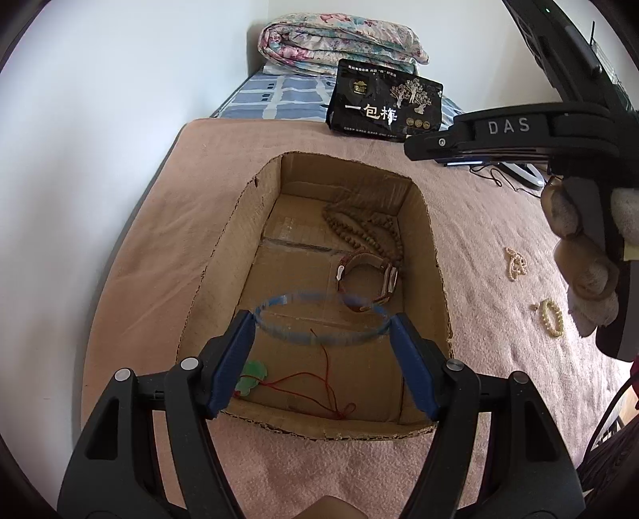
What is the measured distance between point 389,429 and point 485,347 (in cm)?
15.3

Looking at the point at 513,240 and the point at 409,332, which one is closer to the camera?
the point at 409,332

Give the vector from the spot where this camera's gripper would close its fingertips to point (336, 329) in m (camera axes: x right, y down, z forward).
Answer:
(0.014, 0.032, 0.074)

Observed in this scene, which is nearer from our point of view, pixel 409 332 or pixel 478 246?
pixel 409 332

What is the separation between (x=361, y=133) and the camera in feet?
1.442

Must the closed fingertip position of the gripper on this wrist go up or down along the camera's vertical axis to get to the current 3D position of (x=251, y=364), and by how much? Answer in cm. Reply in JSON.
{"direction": "down", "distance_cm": 5.4}

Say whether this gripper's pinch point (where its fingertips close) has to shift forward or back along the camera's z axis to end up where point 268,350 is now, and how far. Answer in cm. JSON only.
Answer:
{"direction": "forward", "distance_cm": 5.6}

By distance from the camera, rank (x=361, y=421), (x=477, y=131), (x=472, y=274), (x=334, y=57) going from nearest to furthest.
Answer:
1. (x=477, y=131)
2. (x=361, y=421)
3. (x=472, y=274)
4. (x=334, y=57)

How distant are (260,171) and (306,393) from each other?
0.688 ft

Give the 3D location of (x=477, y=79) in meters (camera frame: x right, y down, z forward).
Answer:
(1.120, -1.232, 1.156)

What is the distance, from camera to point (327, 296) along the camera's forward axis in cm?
22.4

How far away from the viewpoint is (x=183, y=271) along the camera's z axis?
0.224 metres

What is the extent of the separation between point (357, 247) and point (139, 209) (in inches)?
12.42

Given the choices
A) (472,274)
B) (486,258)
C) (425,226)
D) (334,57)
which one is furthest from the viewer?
(334,57)

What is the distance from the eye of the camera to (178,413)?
0.049 metres

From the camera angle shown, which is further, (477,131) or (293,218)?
(293,218)

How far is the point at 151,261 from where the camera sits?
226 millimetres

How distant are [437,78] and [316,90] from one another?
44.74 inches

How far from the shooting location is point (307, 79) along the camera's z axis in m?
0.791

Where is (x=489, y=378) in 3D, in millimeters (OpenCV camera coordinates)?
(62, 46, 65)

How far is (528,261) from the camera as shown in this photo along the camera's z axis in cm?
29.4

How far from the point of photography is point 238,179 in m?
0.325

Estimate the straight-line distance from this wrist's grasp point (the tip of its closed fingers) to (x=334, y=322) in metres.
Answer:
0.083

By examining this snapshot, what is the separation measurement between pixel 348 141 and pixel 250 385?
0.425 metres

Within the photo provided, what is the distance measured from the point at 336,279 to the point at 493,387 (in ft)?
0.553

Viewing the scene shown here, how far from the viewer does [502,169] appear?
487 millimetres

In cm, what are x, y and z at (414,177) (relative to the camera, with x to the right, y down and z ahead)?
(15.9, -12.6, 38.2)
